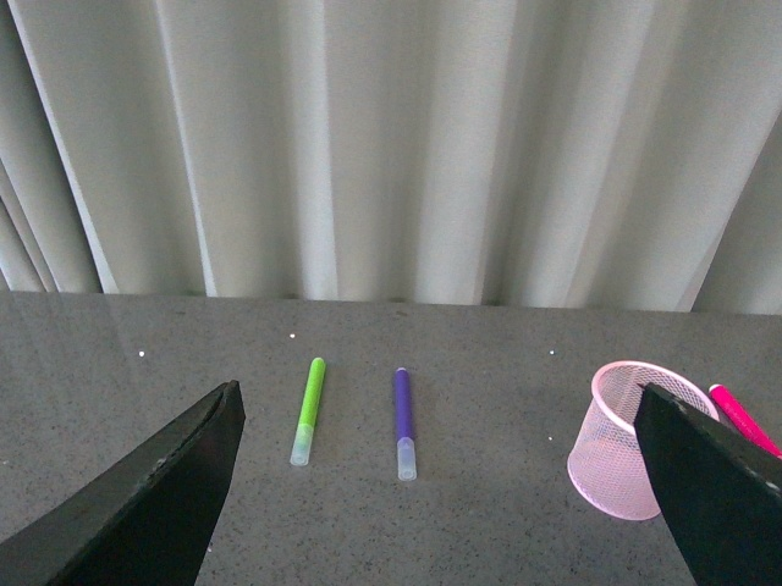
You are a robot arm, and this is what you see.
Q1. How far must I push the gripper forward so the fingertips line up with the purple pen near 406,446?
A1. 231 mm

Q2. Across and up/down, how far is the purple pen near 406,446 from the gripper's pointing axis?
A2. right 5 mm / down 258 mm

